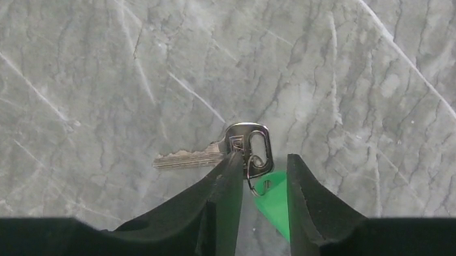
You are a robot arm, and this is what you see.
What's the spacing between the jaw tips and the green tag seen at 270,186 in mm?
around 13 millimeters
